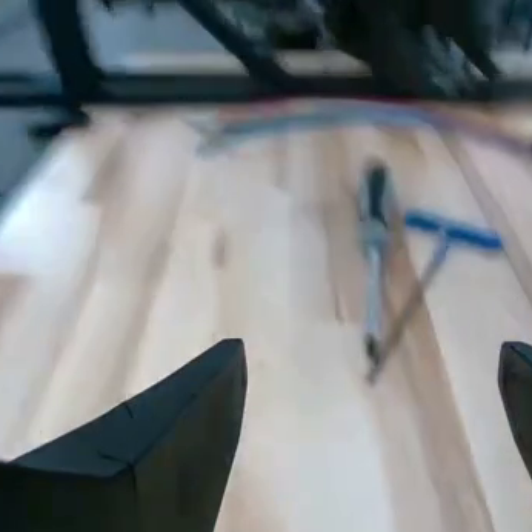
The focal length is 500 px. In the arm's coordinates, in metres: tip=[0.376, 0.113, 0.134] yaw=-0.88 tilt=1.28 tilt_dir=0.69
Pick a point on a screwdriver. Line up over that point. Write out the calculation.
Screwdriver: pixel (372, 263)
Spot straight below the gripper: below the image
Gap right in the image: about 0.021 m
Gap up in the image: about 0.219 m
Image right, in the arm's axes = (cos(yaw), sin(yaw)) = (cos(-0.88), sin(-0.88)) = (0.637, -0.771)
Image up, in the arm's axes = (-sin(yaw), cos(yaw)) = (0.771, 0.637)
Move = gap right * image right + gap up * image up = 0.021 * (0.637, -0.771) + 0.219 * (0.771, 0.637) = (0.182, 0.123) m
Target = tip + move = (0.376, 0.113) + (0.182, 0.123) = (0.558, 0.236) m
Distance to move = sqrt(0.182^2 + 0.123^2) = 0.220 m
Lined up before the move (within 0.02 m)? 0.220 >= 0.02, so no
